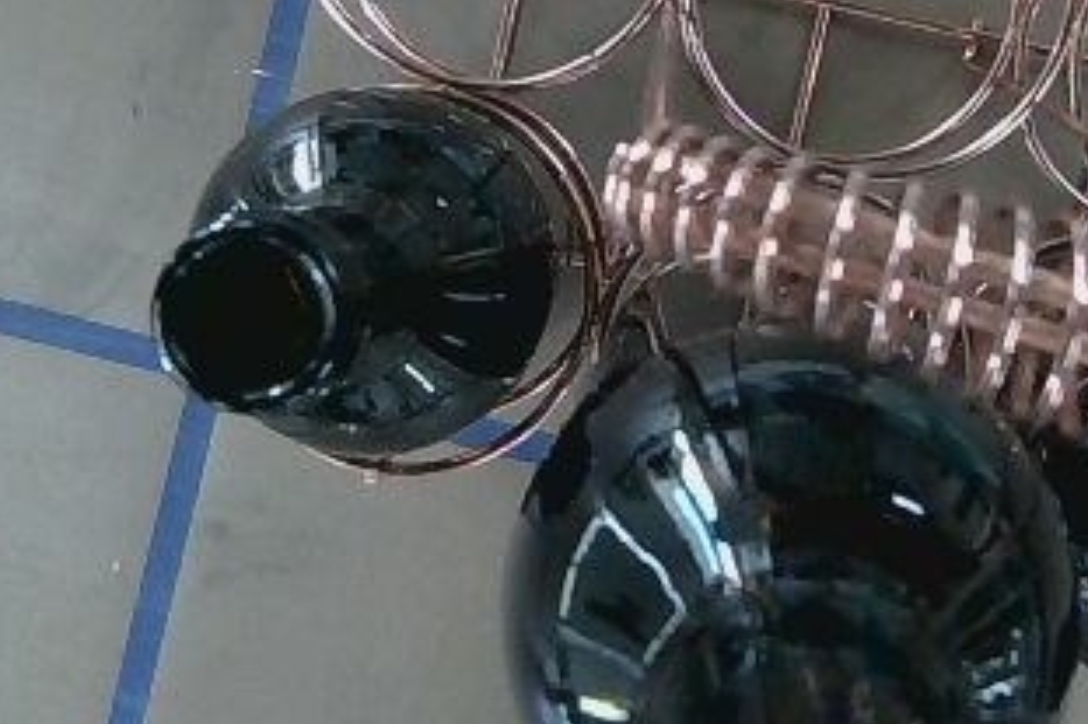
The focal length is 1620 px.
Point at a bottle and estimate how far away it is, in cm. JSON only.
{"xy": [358, 292], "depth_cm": 22.0}
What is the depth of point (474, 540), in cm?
47.9
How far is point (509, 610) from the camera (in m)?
0.20
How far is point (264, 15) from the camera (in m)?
0.46
